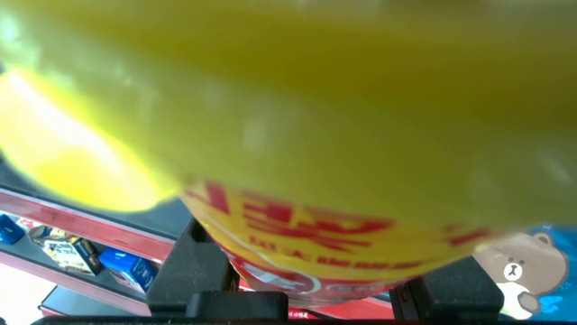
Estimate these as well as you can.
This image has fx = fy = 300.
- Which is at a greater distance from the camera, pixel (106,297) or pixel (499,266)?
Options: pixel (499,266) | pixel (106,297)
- pixel (106,297)
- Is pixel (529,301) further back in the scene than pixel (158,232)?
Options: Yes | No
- No
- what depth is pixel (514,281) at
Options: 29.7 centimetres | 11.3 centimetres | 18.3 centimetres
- 29.7 centimetres
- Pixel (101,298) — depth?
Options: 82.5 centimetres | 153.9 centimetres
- 82.5 centimetres
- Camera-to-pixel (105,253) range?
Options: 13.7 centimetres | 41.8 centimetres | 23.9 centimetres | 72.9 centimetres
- 72.9 centimetres
